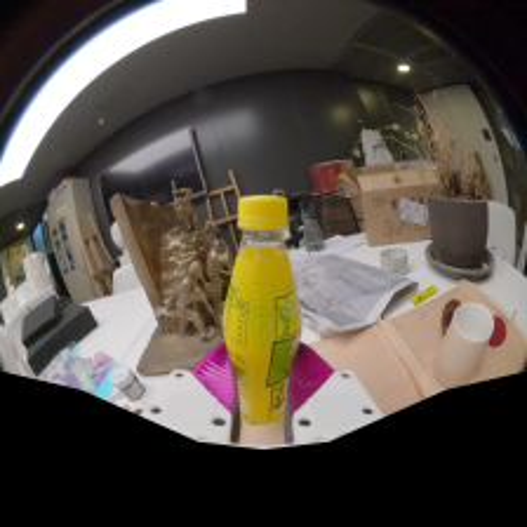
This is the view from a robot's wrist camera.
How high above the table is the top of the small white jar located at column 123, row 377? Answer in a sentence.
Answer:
It reaches 6.2cm.
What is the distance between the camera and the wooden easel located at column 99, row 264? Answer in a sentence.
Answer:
The camera is 199.6cm from the wooden easel located at column 99, row 264.
